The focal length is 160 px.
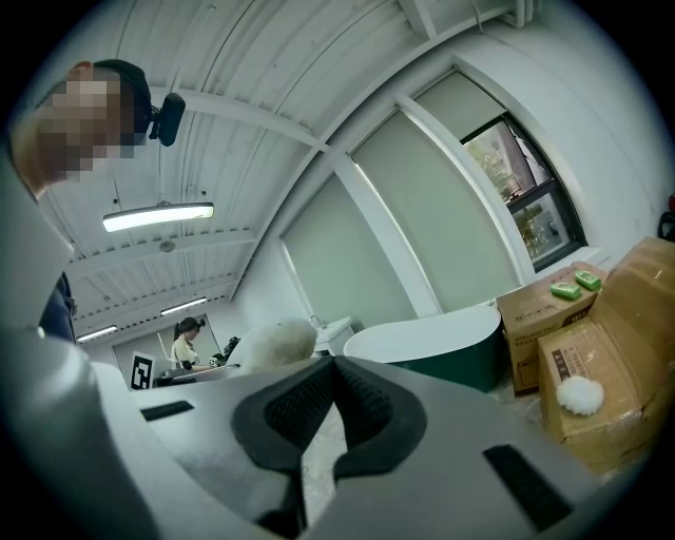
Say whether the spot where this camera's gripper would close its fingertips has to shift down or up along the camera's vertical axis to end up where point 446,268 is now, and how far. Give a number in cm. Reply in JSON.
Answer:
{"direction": "up", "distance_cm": 12.1}

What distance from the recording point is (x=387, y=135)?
51.99 inches

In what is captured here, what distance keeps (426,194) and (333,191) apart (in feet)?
3.634

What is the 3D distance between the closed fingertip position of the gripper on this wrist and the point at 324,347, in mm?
1750

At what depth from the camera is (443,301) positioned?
53.72 inches

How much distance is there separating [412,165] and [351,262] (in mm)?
1249

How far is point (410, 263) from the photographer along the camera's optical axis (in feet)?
4.490

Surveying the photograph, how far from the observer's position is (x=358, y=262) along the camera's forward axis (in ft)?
6.133

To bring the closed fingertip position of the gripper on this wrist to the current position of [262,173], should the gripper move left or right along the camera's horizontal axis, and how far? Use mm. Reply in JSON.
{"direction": "left", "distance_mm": 922}

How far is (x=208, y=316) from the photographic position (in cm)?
376.2

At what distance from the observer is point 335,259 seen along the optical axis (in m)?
2.062

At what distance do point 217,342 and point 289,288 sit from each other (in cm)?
325.1

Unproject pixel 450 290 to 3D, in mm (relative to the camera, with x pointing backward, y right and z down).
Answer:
(-1308, 1078, 140)

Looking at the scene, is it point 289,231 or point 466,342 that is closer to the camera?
point 466,342

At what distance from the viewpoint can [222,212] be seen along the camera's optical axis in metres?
1.854

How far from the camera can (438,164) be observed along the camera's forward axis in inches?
44.56

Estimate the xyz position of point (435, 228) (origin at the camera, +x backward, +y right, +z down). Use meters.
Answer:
(-1.297, 0.908, -0.438)

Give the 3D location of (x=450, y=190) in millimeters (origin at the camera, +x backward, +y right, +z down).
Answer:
(-1134, 1016, -761)

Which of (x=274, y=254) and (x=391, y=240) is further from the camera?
(x=274, y=254)

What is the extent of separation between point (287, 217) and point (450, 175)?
2.135m

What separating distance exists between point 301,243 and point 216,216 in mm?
1313

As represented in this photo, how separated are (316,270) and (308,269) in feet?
0.593

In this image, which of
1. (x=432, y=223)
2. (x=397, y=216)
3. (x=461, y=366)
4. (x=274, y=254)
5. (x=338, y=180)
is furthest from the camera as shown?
(x=274, y=254)

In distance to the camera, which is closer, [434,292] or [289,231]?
[434,292]

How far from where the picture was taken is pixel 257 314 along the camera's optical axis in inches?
144.59

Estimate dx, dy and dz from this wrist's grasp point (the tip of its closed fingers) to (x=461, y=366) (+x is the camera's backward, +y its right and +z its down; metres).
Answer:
(-0.612, 0.744, 0.484)

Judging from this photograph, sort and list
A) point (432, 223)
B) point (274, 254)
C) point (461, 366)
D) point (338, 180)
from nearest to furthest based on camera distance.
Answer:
point (461, 366) < point (432, 223) < point (338, 180) < point (274, 254)
